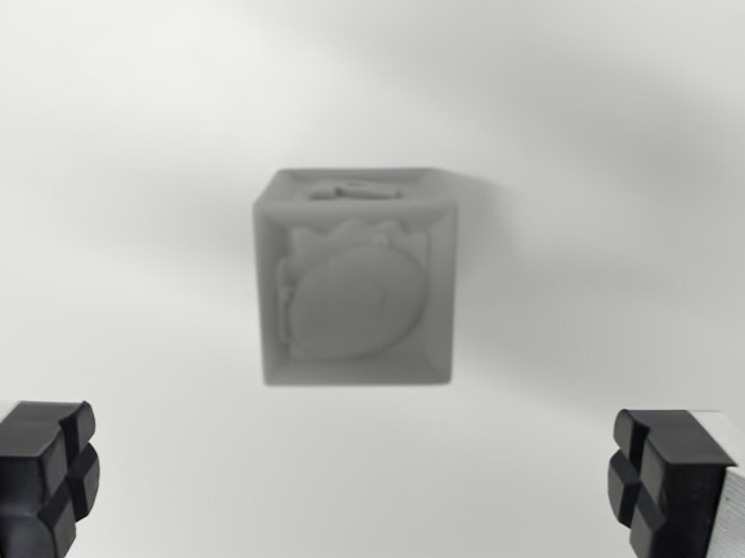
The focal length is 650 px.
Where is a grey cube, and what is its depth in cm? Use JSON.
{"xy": [355, 243], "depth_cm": 17.5}
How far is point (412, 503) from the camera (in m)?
0.259
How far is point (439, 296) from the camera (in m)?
0.179
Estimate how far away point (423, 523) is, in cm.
26.1
